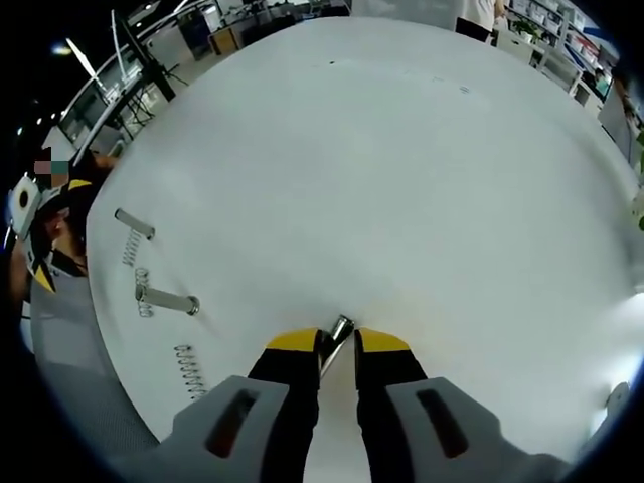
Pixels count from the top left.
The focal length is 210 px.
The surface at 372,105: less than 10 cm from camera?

No.

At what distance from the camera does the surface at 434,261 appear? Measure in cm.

The surface at 434,261 sits about 13.1 cm away.

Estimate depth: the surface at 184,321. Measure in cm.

Roughly 14.0 cm from the viewpoint.

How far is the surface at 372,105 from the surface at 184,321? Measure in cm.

Roughly 28.5 cm in a straight line.

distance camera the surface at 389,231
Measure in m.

I'd say 0.144 m.

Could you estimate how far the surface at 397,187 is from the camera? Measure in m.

0.156 m, roughly.

